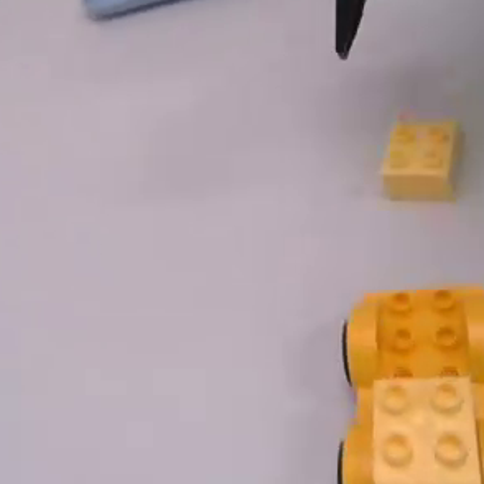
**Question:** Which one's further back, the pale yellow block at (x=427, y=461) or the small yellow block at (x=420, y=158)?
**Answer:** The small yellow block.

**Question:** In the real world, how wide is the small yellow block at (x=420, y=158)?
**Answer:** 33 mm.

